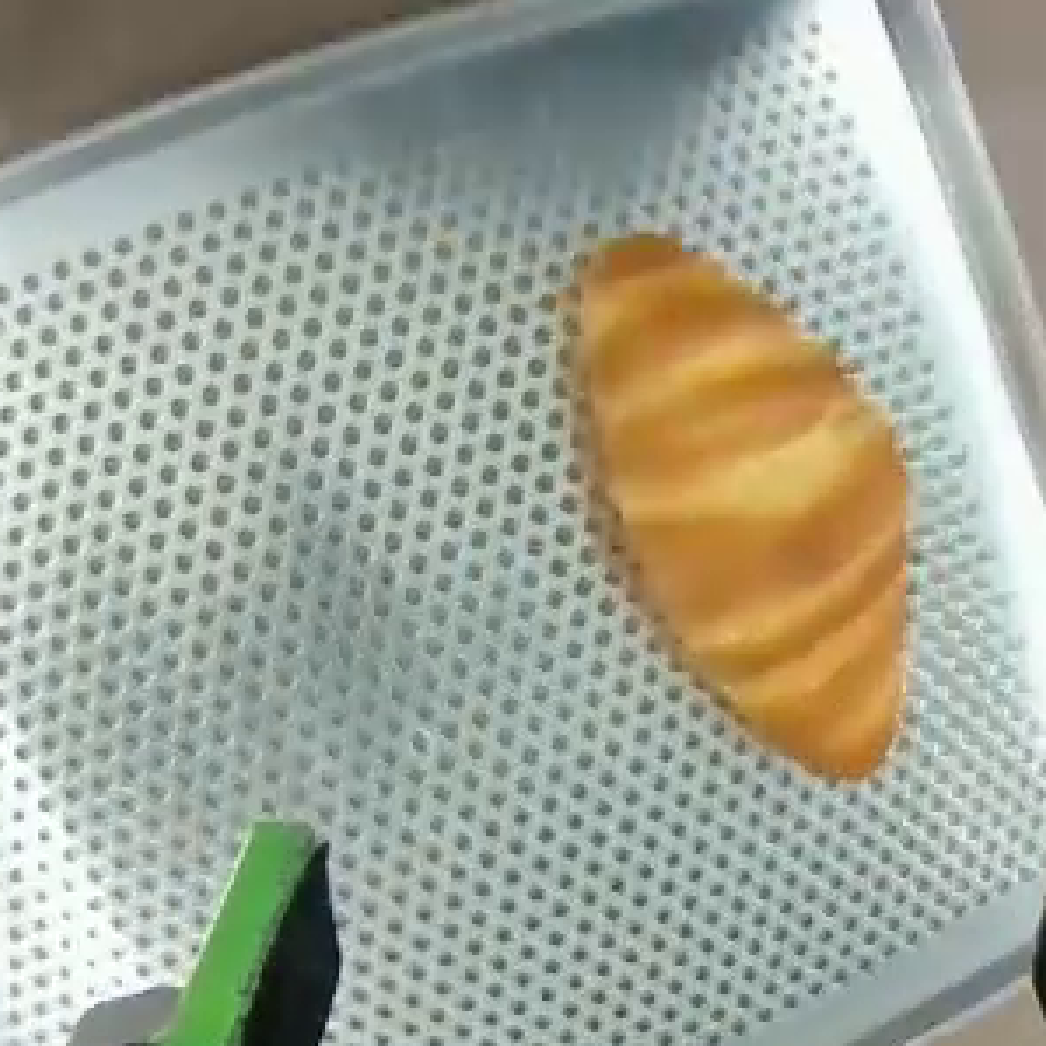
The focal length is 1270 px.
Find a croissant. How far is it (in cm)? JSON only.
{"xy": [746, 502], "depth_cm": 27.6}
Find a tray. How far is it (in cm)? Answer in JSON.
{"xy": [92, 543], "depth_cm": 28.0}
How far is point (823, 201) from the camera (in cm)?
33.0
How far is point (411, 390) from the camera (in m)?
0.302
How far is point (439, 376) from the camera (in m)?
0.304
